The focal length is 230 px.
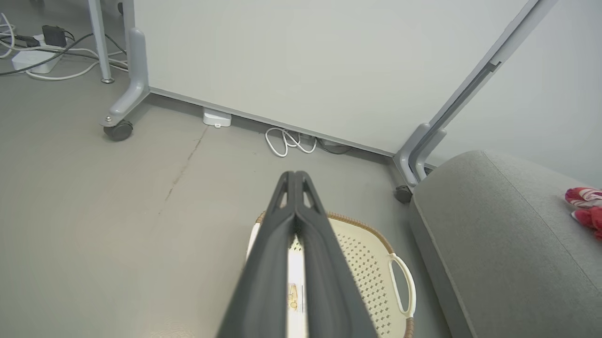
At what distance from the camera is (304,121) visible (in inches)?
31.41

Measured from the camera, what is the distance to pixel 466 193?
52.1 cm

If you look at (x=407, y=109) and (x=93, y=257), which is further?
(x=407, y=109)

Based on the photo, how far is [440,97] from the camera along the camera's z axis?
0.744 m

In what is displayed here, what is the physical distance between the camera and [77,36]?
90.6 centimetres

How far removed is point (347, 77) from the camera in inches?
27.25

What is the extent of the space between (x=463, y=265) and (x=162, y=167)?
0.751 m

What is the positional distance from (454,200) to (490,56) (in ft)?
1.528

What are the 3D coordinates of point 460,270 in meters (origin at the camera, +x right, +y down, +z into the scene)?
(0.343, 0.232, 0.480)

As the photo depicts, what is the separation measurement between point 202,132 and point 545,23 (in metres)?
1.046

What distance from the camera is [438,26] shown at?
1.967 ft

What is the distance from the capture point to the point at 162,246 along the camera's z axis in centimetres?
46.5

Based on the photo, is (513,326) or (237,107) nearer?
(513,326)

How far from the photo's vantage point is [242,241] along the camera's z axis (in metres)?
0.531

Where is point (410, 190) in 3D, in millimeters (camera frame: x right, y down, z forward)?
(393, 99, 818)

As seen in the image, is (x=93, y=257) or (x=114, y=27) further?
(x=114, y=27)

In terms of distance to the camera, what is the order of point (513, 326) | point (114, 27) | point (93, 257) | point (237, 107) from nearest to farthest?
point (513, 326), point (93, 257), point (237, 107), point (114, 27)

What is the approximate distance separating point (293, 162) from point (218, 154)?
9.64 inches

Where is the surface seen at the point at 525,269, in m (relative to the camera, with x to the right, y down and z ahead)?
(0.386, 0.184, 0.374)

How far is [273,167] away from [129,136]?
0.420 metres

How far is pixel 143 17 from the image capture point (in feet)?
1.867

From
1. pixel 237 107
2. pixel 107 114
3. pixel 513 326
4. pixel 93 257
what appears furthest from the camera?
pixel 237 107

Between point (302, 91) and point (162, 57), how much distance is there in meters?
0.415
